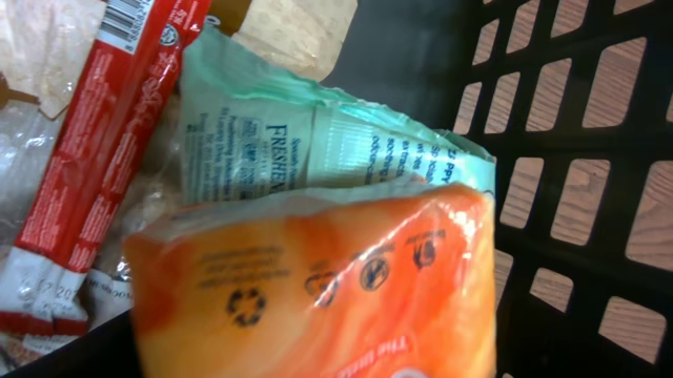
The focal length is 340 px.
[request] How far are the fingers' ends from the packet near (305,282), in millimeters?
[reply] 53 mm.
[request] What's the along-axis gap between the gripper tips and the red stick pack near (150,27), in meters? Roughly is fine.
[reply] It's 0.07 m.
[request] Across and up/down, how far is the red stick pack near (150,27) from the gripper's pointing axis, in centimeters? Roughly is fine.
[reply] You'd move 7 cm to the left and 7 cm up.
